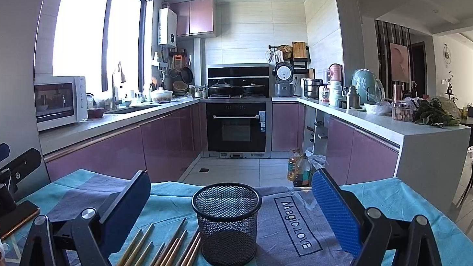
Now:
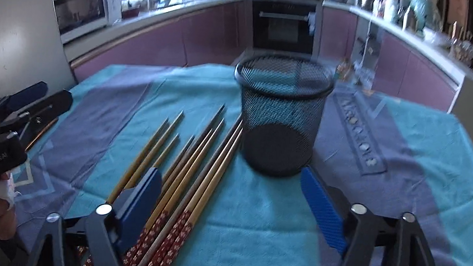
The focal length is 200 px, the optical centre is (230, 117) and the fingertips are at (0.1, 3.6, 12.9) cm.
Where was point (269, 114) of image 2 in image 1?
[216, 229]
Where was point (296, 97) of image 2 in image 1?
[236, 217]
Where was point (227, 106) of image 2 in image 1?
[187, 219]
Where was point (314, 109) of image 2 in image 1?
[251, 222]
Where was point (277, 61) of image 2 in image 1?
[223, 189]
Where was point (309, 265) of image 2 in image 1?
out of view
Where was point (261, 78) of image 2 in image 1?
[210, 205]
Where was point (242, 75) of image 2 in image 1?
[196, 204]
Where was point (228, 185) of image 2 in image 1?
out of view
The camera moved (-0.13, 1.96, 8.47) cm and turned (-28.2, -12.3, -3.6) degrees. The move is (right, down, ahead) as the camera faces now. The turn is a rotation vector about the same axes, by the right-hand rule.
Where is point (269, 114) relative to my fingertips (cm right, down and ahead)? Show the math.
In image 1: (216, 229)
Lens distortion: too large to triangulate
Depth by eye ≈ 14.7 cm
Right of the camera = (x - centre x) * depth / focal length = (269 - 230) * 14.7 / 200 = 2.9 cm
Down from the camera = (y - centre y) * depth / focal length = (114 - 117) * 14.7 / 200 = -0.2 cm
From the fingertips = (right, down, depth) - fingertips = (2.9, -0.2, 14.7) - (0.1, 3.6, 12.9) = (2.8, -3.8, 1.8) cm
Is that point where the fingertips would close? no
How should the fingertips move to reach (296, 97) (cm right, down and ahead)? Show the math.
In image 1: (236, 217)
Lens distortion: too large to triangulate
Depth by eye ≈ 12.9 cm
Right of the camera ≈ 4.5 cm
Down from the camera ≈ -1.3 cm
From the fingertips = (right, down, depth) - fingertips = (4.5, -1.3, 12.9) - (0.1, 3.6, 12.9) = (4.4, -4.9, 0.0) cm
Is that point where the fingertips would close? no
